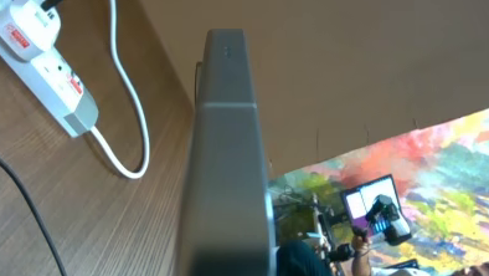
(1) open gripper how much for the white plug at (27,25)? Answer in cm. Roughly is fine. Digits only.
Solution: 5
